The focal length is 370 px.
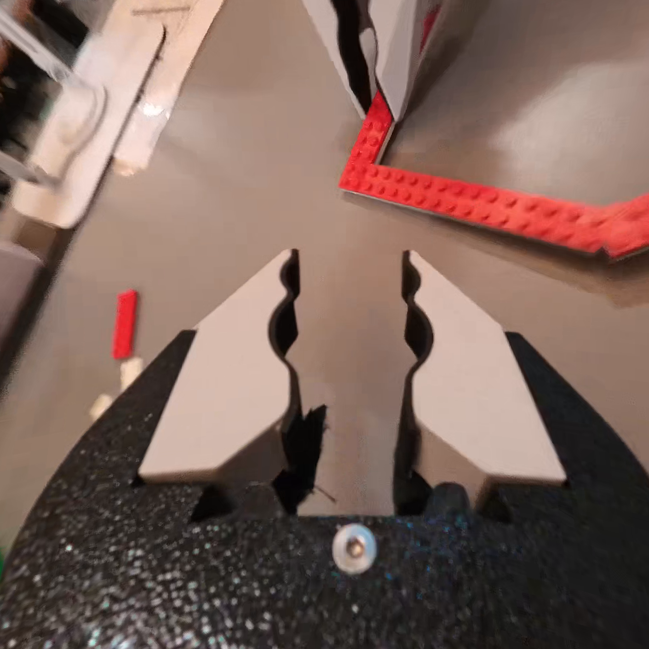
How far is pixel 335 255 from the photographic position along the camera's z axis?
20.0 centimetres

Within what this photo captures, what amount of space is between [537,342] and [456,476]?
0.10 m

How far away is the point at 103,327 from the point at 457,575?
31.3 cm

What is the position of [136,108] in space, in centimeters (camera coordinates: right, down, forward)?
(-17.7, -20.8, 34.8)

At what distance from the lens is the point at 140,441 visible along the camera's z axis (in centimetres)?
7.2

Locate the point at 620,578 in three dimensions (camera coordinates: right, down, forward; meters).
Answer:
(0.040, 0.034, 0.051)

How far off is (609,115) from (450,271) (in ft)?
0.30

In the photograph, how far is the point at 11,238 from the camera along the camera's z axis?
42.6cm

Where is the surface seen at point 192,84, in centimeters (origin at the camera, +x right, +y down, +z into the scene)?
(-11.3, -21.0, 31.0)

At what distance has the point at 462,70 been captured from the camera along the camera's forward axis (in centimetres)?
18.0

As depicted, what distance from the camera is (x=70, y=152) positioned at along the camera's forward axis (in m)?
0.38

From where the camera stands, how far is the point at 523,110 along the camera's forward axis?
0.525ft

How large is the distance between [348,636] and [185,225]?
0.897 ft

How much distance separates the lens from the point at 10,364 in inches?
14.27

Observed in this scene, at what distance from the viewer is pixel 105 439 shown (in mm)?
73

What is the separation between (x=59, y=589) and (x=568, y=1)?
0.27 metres

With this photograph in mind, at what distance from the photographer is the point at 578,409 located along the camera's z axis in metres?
0.07

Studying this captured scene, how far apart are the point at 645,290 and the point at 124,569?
0.17 metres
